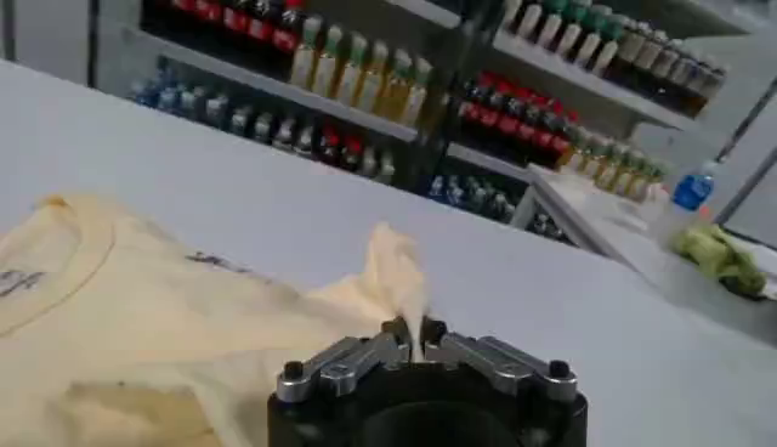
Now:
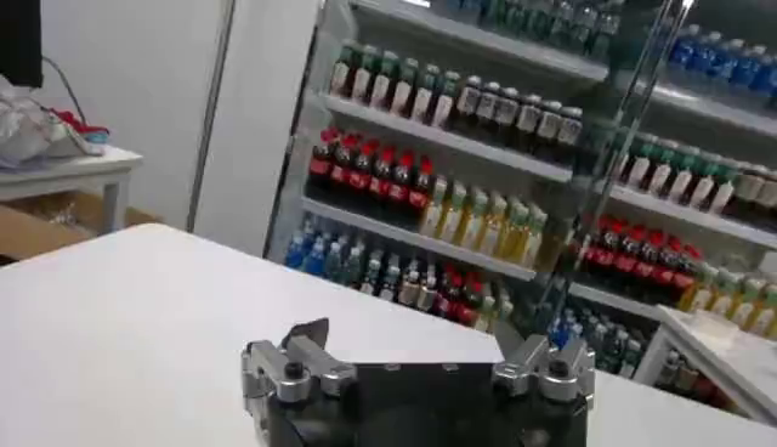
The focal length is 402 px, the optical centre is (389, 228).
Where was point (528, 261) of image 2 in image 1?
[410, 120]
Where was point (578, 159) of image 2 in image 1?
[467, 2]
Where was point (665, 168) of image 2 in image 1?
[557, 19]
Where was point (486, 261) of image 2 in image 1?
[365, 119]
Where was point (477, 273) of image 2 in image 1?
[359, 134]
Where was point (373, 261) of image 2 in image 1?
[237, 117]
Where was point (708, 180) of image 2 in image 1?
[595, 36]
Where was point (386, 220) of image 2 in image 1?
[247, 65]
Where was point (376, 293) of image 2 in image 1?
hidden
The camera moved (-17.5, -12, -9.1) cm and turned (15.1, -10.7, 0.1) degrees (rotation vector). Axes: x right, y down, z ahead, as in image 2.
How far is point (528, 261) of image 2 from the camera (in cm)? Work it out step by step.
Same point in image 1: (410, 120)
Lens distortion: small
Without the rotation = (410, 120) rotated by (-15.1, 10.7, -0.1) degrees = (485, 227)
Parallax in x = 485 − 528 = -43 px
Pixels from centre = 485 − 389 = 96 px
Depth = (focal length × move right − pixels from centre × move ahead) ÷ parallax = (402 × (-17.5) − 96 × (-9.1)) ÷ (-43) = (-7035 − (-873.6)) ÷ (-43) = -6161.4 ÷ (-43) = 143.3 cm
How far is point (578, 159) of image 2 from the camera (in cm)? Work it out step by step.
Same point in image 1: (467, 2)
Lens distortion: small
Without the rotation = (467, 2) rotated by (-15.1, 10.7, -0.1) degrees = (536, 118)
Parallax in x = 536 − 578 = -42 px
Pixels from centre = 536 − 389 = 147 px
Depth = (focal length × move right − pixels from centre × move ahead) ÷ parallax = (402 × (-17.5) − 147 × (-9.1)) ÷ (-42) = (-7035 − (-1337.7)) ÷ (-42) = -5697.3 ÷ (-42) = 135.7 cm
